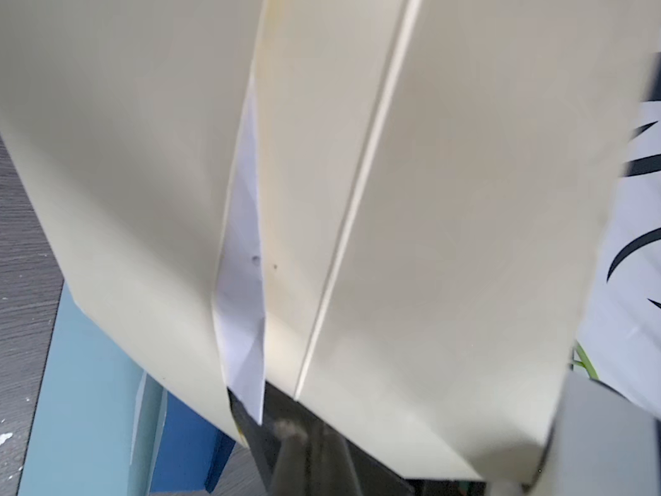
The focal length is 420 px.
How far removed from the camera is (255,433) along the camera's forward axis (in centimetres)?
15.9

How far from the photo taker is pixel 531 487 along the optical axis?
103 millimetres

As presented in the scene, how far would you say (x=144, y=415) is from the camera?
39.4 centimetres

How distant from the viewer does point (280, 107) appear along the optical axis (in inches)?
2.54

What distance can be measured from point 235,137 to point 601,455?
93 mm

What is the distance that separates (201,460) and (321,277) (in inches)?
17.52

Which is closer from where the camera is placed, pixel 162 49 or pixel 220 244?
pixel 162 49

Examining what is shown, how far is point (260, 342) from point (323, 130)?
0.268 feet

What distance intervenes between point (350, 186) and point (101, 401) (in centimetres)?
38.0

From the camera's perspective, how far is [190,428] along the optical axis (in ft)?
1.46

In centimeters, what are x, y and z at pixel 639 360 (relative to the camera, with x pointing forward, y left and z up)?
(57.5, -39.2, -13.3)

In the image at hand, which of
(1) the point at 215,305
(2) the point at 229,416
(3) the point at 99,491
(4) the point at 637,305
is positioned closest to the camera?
(1) the point at 215,305

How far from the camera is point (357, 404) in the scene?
0.12 meters

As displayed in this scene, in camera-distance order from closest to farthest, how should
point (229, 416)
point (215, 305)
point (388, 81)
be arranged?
point (388, 81), point (215, 305), point (229, 416)

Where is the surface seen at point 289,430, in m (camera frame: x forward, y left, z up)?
(0.149, 0.014, -0.058)

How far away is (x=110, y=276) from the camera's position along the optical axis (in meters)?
0.15

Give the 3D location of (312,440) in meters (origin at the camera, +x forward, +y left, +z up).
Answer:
(0.093, 0.004, -0.038)

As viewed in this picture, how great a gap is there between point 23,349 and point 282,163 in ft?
1.11

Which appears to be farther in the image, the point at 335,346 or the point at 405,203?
the point at 335,346

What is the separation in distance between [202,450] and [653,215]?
1.977ft

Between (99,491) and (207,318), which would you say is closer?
(207,318)

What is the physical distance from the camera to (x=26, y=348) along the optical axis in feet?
1.02

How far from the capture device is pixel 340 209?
7.5 cm
